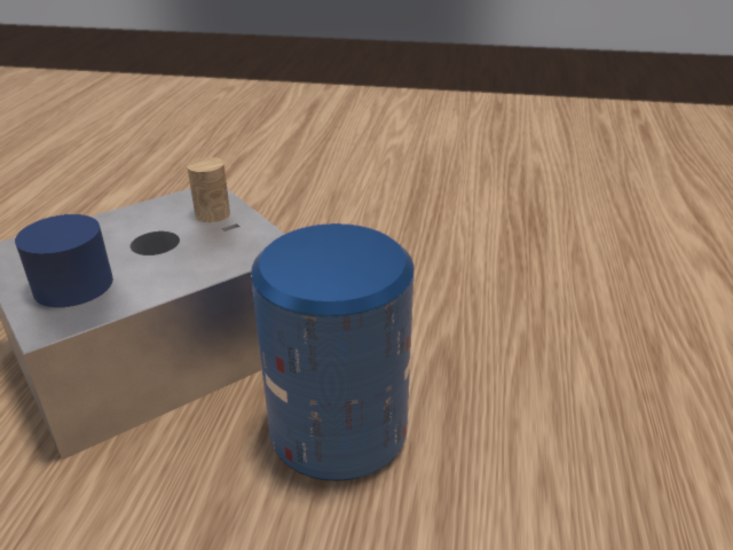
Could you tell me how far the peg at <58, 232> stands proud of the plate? 1.3 in
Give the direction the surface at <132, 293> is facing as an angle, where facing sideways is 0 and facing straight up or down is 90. 90°
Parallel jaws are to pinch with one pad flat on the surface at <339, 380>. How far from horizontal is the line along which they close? 0°
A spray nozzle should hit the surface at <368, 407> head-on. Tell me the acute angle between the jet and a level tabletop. 0°
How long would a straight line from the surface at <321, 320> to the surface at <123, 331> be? 4.7 in
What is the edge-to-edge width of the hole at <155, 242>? 1.1 in
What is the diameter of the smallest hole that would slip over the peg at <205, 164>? 0.9 in
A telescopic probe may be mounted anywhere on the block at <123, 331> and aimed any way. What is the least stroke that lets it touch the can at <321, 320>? 1.2 in
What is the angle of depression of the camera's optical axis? 33°
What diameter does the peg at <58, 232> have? 1.6 in
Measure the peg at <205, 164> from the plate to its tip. 1.3 in
